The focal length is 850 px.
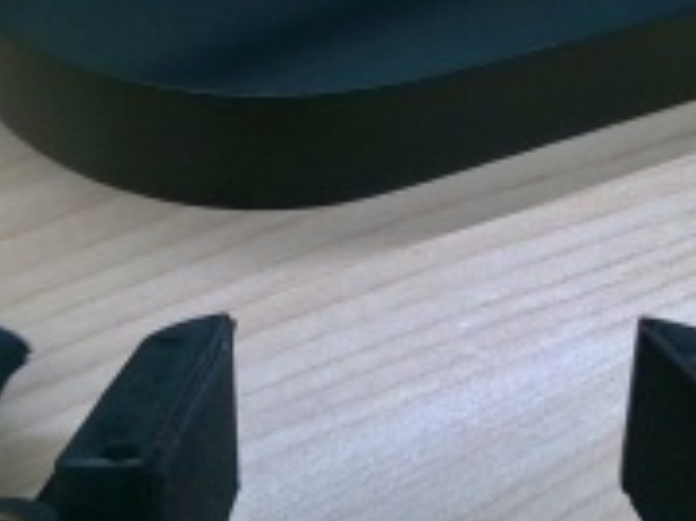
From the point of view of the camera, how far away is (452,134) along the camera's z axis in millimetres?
176

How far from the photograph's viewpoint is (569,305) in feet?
0.54

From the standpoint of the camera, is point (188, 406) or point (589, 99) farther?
point (589, 99)

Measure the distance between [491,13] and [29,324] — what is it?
13.7 centimetres

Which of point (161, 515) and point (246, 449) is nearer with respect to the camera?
point (161, 515)

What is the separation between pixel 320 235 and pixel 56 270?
0.05 metres

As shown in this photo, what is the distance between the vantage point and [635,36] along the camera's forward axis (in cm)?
17.5

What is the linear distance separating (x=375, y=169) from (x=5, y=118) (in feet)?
0.27

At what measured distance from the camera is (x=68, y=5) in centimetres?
21.4

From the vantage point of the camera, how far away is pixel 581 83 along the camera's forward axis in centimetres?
18.0

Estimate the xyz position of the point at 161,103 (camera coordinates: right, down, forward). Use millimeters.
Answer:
(-34, -28, 156)

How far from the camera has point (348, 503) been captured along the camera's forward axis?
0.450 ft

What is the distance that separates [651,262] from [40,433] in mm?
122

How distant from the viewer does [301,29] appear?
0.697 feet

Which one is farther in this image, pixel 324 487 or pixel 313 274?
pixel 313 274

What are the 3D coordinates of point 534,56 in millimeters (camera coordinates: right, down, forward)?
(36, -39, 167)

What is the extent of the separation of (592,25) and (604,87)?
42 millimetres

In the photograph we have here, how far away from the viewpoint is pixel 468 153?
0.598ft

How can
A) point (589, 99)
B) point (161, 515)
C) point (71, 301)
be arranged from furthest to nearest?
point (589, 99) > point (71, 301) > point (161, 515)

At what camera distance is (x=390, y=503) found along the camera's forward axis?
13.8 cm

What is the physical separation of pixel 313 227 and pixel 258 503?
0.06m

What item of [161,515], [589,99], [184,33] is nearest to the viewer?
[161,515]

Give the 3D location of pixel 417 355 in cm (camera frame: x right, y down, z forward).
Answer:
(1.3, 1.8, 15.6)
